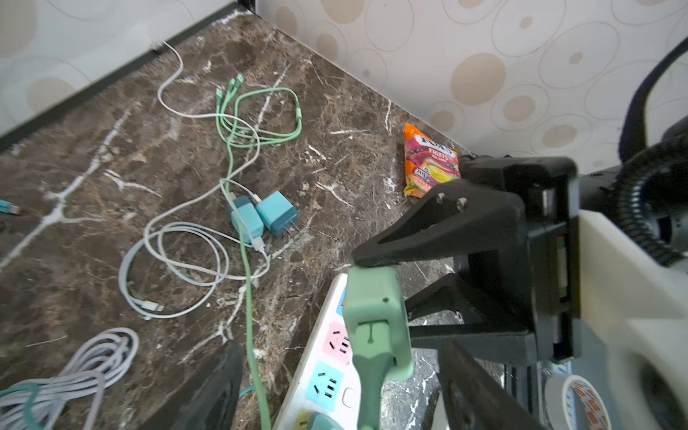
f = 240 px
- the plug located at (278, 212) width, estimated (mm): 44
- the snack bag located at (431, 158) distance from lens (mm): 454
- camera range to the plug located at (278, 212) (mm): 322
- 3D dist the long white plastic power strip located at (326, 373) to the plug located at (278, 212) (mm): 188
